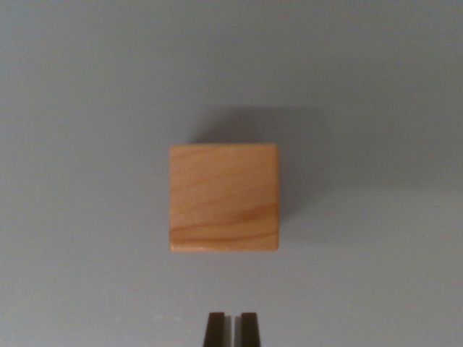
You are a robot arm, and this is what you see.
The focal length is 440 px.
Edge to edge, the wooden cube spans 1.7 in.
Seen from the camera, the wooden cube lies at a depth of 7.0 in.
